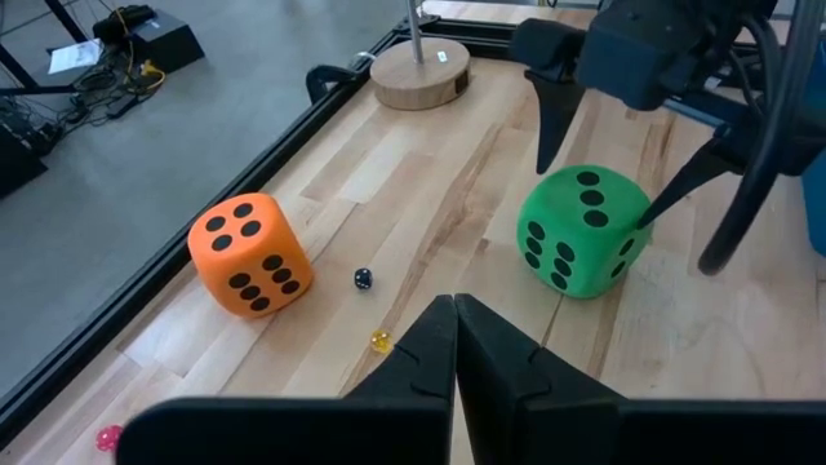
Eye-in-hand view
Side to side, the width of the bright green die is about 9.6 cm.
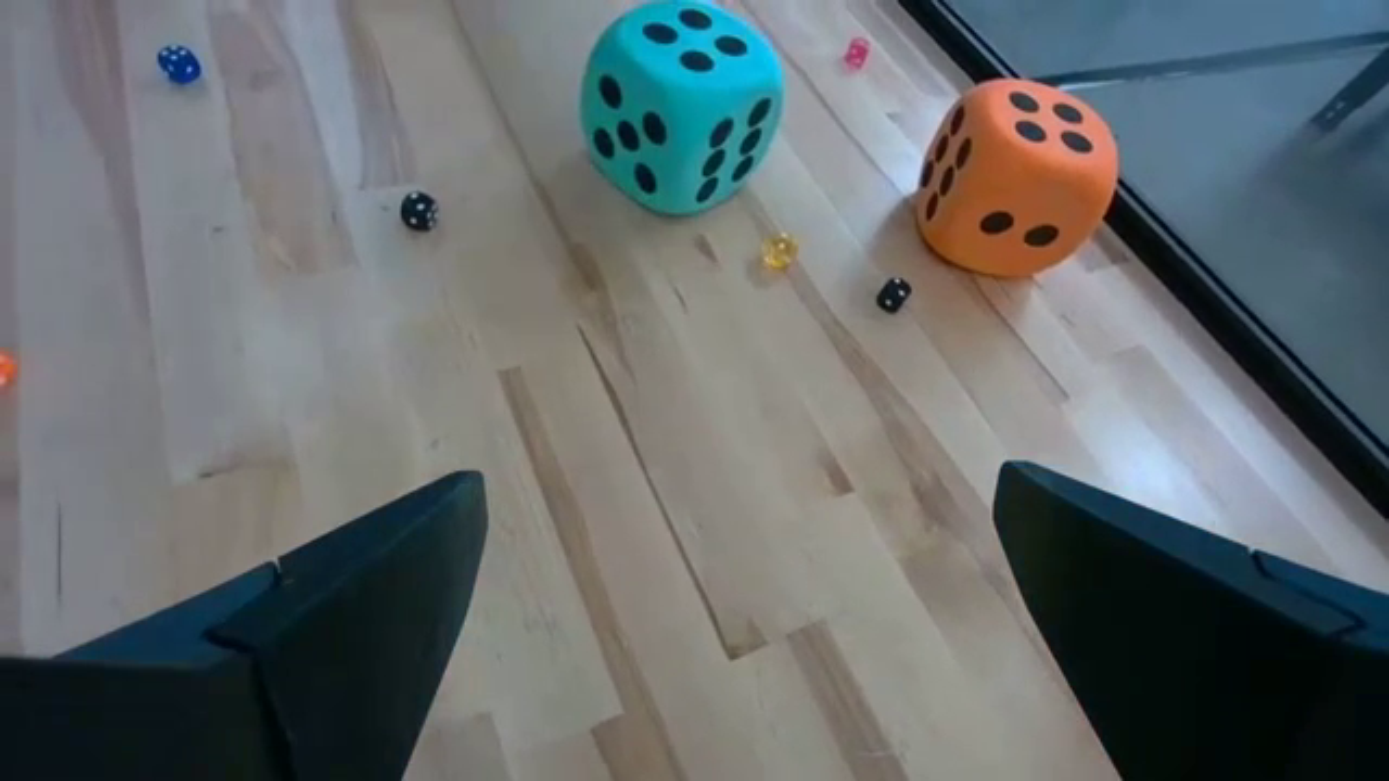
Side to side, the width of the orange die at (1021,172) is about 10.1 cm.
